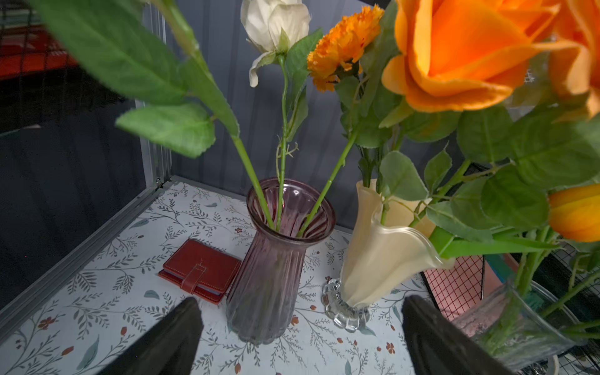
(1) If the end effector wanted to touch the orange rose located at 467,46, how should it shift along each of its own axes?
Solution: right: 2.6 inches; up: 3.8 inches; forward: 1.4 inches
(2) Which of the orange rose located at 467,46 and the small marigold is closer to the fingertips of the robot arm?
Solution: the orange rose
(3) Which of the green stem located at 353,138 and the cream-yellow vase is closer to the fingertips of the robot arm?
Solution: the green stem
